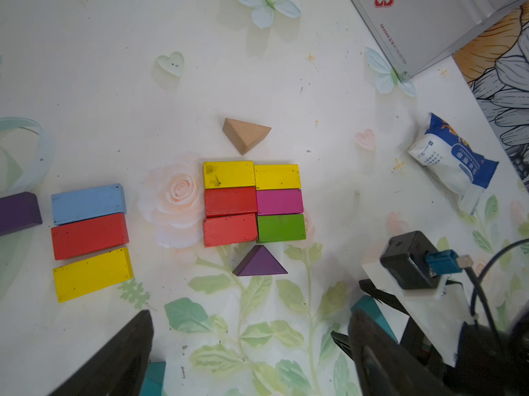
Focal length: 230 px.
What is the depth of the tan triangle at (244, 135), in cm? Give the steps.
Real size ~ 3.7 cm
Endpoints: (241, 153), (248, 122)
Size in pixels = sqrt((248 - 241)**2 + (153 - 122)**2) = 32 px
Distance from the camera = focal length * real size / size in pixels = 230 * 3.7 / 32 = 26.6 cm
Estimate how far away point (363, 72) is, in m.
0.381
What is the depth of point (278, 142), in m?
0.314
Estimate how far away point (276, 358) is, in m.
0.257
